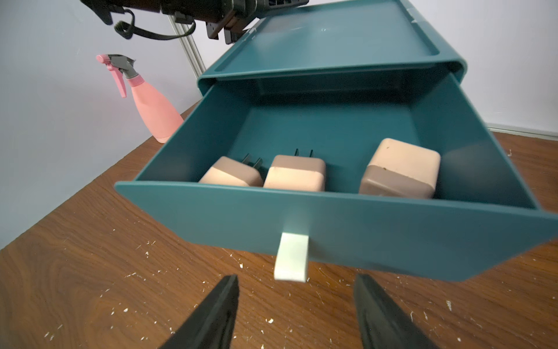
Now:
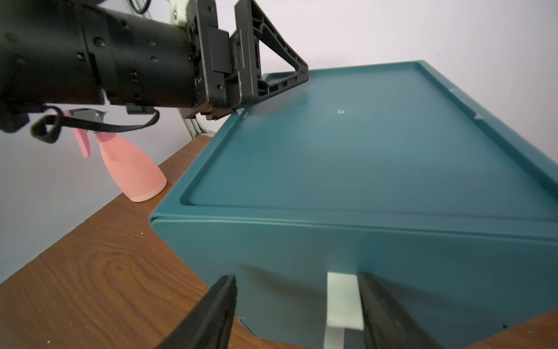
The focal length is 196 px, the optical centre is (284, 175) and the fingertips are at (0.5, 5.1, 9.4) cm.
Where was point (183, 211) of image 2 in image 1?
[217, 73]
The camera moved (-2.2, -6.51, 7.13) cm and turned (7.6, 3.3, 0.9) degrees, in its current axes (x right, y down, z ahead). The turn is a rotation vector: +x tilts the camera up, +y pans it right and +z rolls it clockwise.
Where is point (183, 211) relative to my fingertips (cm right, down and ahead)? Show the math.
In image 1: (217, 73)
Lens distortion: small, but non-square pixels can throw off triangulation
Estimated depth ≈ 9.2 cm
Right of the camera = (x - centre x) * depth / focal length = (183 - 284) * 9.2 / 196 = -4.7 cm
Down from the camera = (y - centre y) * depth / focal length = (211 - 175) * 9.2 / 196 = 1.7 cm
From the fingertips = (right, down, depth) - fingertips = (-4.7, 1.7, 9.2) - (0.5, 5.1, 9.4) = (-5.2, -3.4, -0.2) cm
Between the fingers? no
